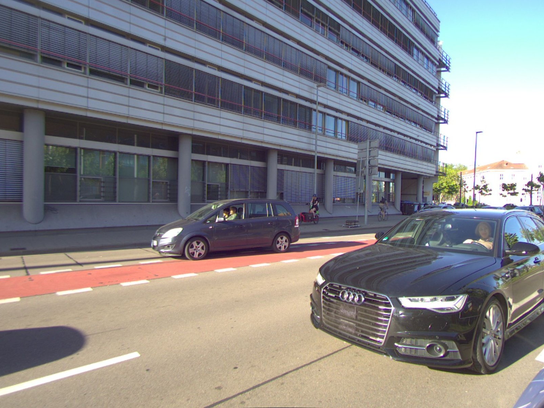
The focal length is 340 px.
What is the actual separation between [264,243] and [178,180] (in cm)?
804

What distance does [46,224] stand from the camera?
12.5m

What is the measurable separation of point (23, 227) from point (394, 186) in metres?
30.7

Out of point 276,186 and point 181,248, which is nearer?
point 181,248

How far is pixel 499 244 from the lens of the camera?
12.0 ft

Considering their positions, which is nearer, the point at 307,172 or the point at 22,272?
the point at 22,272

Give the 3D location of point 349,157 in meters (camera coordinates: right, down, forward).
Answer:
(5.98, -3.42, 25.63)

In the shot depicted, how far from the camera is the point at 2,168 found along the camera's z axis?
12.1 metres

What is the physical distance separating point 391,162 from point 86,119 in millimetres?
24745

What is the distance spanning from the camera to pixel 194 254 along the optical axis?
8941mm

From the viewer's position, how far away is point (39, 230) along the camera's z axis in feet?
40.3

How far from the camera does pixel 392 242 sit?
4.38 m

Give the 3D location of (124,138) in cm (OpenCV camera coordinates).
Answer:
(-651, -280, 1517)

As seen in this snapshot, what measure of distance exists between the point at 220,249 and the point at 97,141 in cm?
819

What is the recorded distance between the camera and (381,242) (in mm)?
4437

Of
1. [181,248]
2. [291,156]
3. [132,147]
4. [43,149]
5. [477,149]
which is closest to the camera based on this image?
[181,248]

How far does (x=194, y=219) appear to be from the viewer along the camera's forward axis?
951cm

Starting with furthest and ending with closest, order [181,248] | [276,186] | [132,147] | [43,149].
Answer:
[276,186], [132,147], [43,149], [181,248]

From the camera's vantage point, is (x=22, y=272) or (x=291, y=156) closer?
(x=22, y=272)

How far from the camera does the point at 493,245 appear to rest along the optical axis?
381 cm

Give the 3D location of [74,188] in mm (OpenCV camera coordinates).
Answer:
(-7939, -587, 13855)

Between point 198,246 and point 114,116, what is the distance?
25.6ft

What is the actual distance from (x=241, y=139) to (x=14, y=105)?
9.59m
